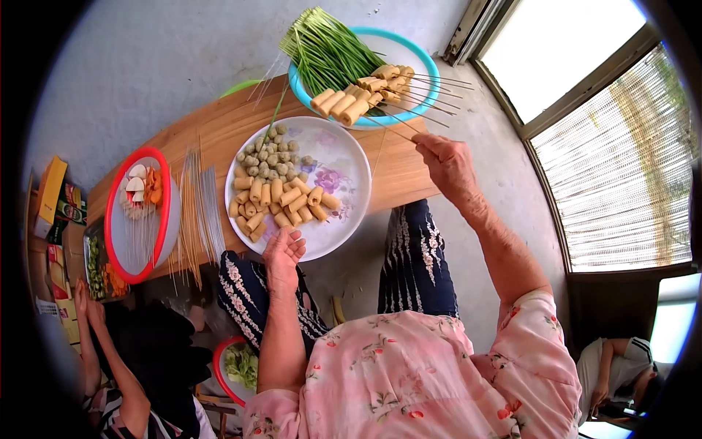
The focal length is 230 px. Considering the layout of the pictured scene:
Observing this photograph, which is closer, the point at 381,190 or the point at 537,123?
the point at 381,190

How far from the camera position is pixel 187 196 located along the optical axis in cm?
48.0

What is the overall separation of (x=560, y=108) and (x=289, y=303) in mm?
1321

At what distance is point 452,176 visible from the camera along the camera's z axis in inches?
10.46

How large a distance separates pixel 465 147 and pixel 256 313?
423 millimetres

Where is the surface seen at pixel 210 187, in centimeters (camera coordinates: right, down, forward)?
(-40.9, -7.3, 49.1)

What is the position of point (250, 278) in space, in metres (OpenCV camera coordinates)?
(-0.208, 0.115, 0.362)

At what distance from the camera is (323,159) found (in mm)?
535

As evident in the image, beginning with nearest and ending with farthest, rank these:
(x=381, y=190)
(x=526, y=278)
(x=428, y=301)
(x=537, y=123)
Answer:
(x=526, y=278) < (x=428, y=301) < (x=381, y=190) < (x=537, y=123)

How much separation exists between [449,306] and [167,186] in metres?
0.691

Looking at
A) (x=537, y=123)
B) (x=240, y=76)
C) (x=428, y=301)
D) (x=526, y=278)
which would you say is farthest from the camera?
(x=537, y=123)

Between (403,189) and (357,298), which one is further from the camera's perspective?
(357,298)

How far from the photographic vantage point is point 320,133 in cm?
54.7

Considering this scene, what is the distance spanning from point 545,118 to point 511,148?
0.272 meters

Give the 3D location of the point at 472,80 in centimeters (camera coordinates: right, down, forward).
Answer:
(60.9, -76.0, 100.2)

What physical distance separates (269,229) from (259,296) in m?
0.174

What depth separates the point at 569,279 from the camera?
850 millimetres

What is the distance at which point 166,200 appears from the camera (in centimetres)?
35.6

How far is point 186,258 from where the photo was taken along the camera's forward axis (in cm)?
45.1

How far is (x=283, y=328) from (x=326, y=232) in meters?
0.236

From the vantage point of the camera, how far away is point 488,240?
0.281 meters

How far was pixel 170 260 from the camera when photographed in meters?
0.447
